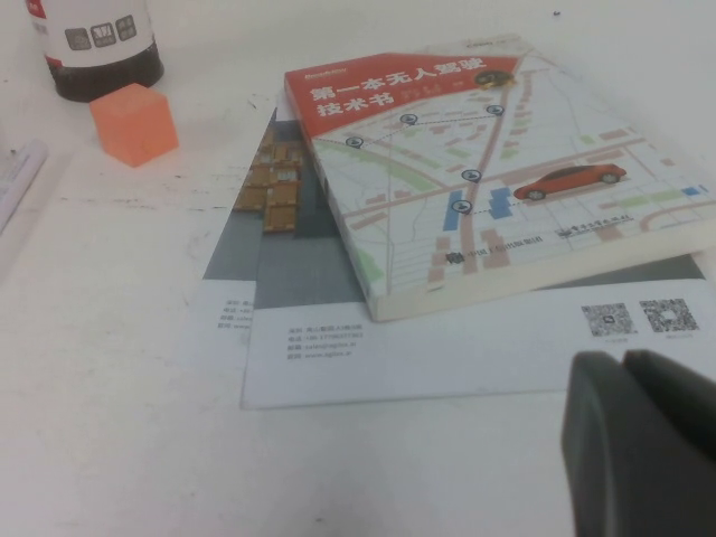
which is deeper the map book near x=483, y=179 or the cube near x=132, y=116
cube
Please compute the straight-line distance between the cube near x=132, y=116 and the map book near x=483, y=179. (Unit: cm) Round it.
22
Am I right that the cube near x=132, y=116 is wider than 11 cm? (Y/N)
N.
